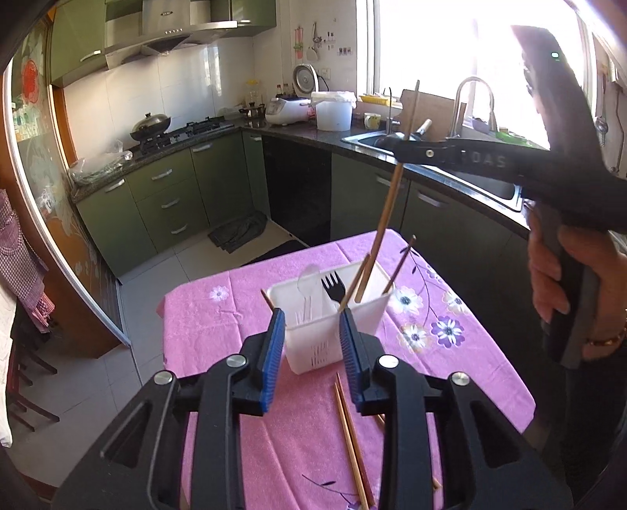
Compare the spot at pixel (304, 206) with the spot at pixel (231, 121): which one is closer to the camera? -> The spot at pixel (304, 206)
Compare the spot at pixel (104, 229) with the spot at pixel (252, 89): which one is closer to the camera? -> The spot at pixel (104, 229)
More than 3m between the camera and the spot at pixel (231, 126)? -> No
